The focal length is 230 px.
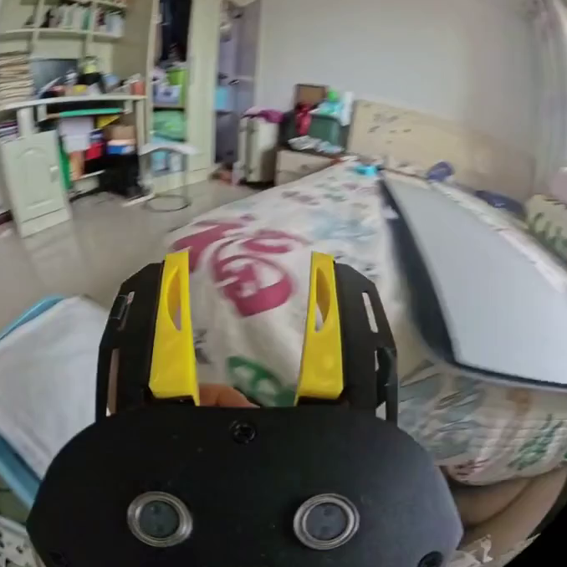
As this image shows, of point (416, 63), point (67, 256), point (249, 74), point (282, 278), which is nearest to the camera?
point (282, 278)

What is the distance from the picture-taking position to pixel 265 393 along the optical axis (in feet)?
1.198

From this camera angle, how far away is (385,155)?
2.572m

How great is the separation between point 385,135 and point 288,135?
1.304m

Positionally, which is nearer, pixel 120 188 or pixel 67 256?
pixel 67 256

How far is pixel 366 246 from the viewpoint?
0.575 m

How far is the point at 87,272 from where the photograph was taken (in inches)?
46.76

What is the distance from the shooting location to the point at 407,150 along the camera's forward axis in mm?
2489

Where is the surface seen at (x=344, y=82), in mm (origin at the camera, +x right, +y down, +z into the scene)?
(950, -2653, 2382)

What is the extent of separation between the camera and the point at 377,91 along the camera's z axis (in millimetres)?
2312

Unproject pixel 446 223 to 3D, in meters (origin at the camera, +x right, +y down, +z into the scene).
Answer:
(0.649, -0.205, 0.785)

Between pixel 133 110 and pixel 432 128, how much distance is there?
3.616m

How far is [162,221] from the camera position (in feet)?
6.181

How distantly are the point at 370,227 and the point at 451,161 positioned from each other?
2.889 metres

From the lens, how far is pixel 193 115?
232.5 cm

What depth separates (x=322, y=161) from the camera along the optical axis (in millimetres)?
2369

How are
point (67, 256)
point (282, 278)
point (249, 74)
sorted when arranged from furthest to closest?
1. point (249, 74)
2. point (67, 256)
3. point (282, 278)

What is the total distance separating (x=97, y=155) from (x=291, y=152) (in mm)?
2239

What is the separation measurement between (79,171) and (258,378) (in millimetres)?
2744

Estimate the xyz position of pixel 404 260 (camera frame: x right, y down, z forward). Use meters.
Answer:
(0.292, -0.047, 0.528)

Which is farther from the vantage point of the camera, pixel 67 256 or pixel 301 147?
pixel 301 147

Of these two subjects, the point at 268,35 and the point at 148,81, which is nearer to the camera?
the point at 148,81

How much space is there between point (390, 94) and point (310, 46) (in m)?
1.339
